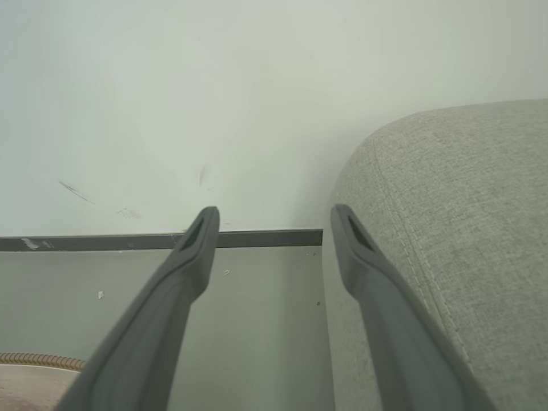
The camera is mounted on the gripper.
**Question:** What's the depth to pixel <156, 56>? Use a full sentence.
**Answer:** The camera sees pixel <156, 56> at a depth of 32.1 centimeters.

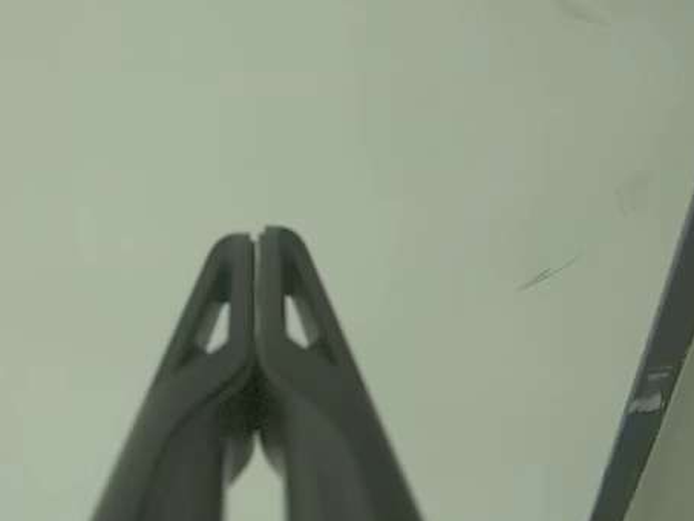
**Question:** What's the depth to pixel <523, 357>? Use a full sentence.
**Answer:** The camera sees pixel <523, 357> at a depth of 79.1 centimeters.

